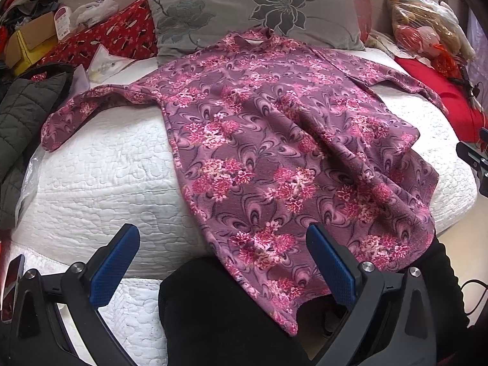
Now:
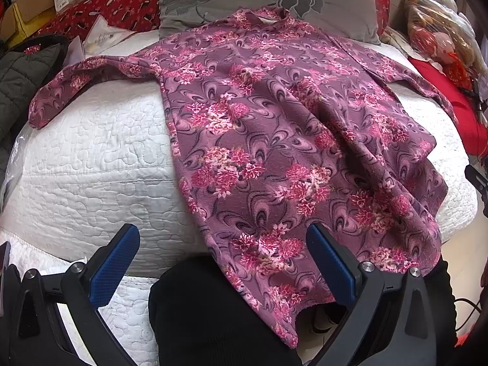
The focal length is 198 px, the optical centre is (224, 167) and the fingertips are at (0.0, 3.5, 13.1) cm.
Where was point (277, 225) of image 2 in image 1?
[269, 222]
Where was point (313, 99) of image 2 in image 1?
[295, 110]
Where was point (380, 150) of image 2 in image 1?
[362, 148]
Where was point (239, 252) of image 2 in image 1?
[237, 248]
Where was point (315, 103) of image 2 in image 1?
[296, 113]
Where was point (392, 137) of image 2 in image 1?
[373, 135]
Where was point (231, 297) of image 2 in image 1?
[231, 286]
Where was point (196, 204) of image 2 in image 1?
[197, 207]
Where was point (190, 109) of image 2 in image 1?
[188, 129]
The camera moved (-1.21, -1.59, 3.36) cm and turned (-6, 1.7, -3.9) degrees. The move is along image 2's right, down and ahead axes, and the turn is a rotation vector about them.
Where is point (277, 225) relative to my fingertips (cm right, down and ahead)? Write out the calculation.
In image 1: (269, 222)
Lens distortion: small
With the camera's turn undone = (269, 222) rotated by (6, -1.7, 3.9) degrees = (259, 203)
Parallax in y = 203 - 225 = -22 px
Pixels from centre = 203 - 167 = 36 px
Depth = (focal length * move down - pixels from centre * move ahead) / parallax = (198 * (-1.59) - 36 * 3.36) / (-22) = (-314.82 - 120.96) / (-22) = -435.78 / (-22) = 19.8 cm
Right of the camera ≈ 5.6 cm
Down from the camera ≈ 6.1 cm
From the fingertips = (right, down, depth) - fingertips = (5.6, 6.1, 19.8) - (0.0, 3.5, 13.1) = (5.6, 2.6, 6.7) cm
If I closed now, would that point be between the fingertips? no
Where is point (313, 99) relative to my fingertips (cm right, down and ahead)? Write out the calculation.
In image 1: (295, 110)
Lens distortion: too large to triangulate
Estimated depth ≈ 21.4 cm
Right of the camera ≈ 10.9 cm
Down from the camera ≈ -8.3 cm
From the fingertips = (right, down, depth) - fingertips = (10.9, -8.3, 21.4) - (0.0, 3.5, 13.1) = (10.9, -11.8, 8.3) cm
If I closed now, would that point be between the fingertips? no
